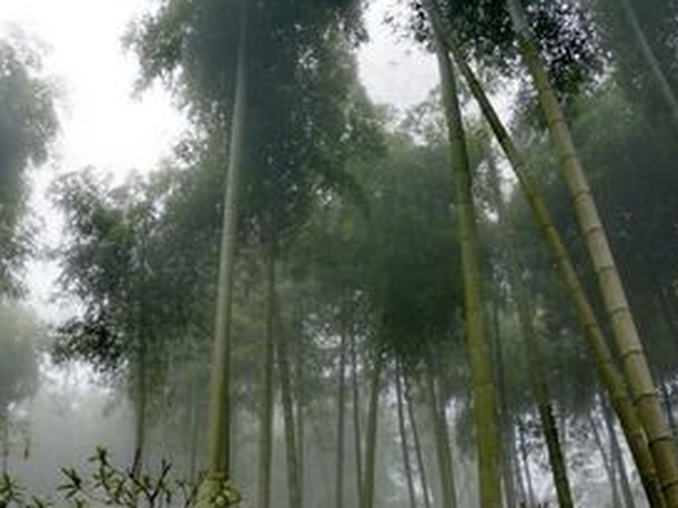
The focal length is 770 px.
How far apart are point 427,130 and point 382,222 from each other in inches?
46.1

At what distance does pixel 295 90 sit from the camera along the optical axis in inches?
262

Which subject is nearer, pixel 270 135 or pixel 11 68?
pixel 270 135

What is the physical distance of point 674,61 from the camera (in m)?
6.51

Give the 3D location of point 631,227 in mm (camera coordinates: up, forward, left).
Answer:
(243, 7845, -2651)

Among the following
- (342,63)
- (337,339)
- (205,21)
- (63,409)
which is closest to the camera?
(205,21)

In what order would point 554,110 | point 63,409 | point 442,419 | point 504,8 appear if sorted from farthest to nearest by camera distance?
point 63,409
point 442,419
point 504,8
point 554,110

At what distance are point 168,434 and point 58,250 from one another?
5396mm

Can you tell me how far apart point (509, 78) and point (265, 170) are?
2.11 metres

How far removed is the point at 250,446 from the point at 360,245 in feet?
33.8

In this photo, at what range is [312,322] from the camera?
9.71m

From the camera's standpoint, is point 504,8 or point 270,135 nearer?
point 504,8

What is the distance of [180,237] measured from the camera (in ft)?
24.5

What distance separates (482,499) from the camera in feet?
13.3

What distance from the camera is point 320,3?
5888mm

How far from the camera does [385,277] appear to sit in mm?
7465

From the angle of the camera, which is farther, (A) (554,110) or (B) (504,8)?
(B) (504,8)

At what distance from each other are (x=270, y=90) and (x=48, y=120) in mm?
3167

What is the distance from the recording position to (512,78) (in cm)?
633

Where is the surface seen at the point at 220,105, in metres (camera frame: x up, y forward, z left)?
(1.28, 6.55, 1.04)

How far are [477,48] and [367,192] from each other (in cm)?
254

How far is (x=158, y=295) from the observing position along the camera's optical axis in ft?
24.9

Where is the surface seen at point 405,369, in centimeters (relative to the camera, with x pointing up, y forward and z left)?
(-131, 897, -69)
